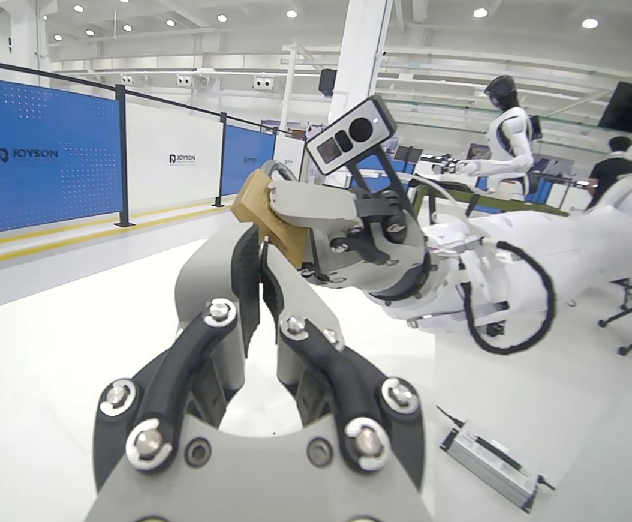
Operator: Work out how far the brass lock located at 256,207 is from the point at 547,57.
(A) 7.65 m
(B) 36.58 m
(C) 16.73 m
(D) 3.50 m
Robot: A
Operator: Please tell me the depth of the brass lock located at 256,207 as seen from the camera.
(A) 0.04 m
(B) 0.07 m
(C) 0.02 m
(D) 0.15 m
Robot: D
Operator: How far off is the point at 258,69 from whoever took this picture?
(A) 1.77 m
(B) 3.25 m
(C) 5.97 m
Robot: C
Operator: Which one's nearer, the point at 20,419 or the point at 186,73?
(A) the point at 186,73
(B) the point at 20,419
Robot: B
